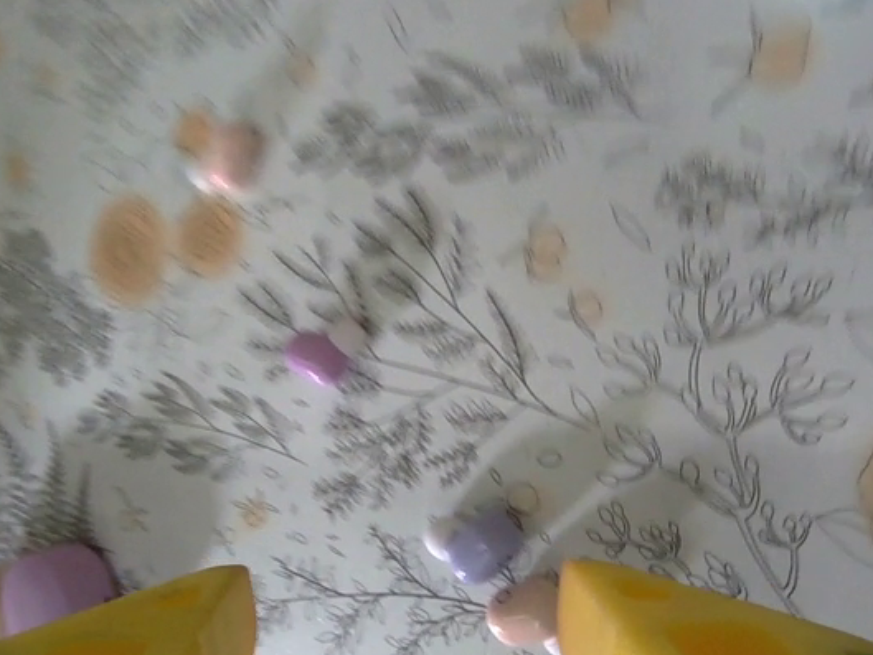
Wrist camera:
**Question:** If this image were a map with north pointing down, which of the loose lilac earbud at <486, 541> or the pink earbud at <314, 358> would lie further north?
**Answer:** the loose lilac earbud

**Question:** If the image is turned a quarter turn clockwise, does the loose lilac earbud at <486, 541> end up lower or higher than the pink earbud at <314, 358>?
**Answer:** lower

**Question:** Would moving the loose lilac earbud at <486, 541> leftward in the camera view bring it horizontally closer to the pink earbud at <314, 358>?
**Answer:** yes

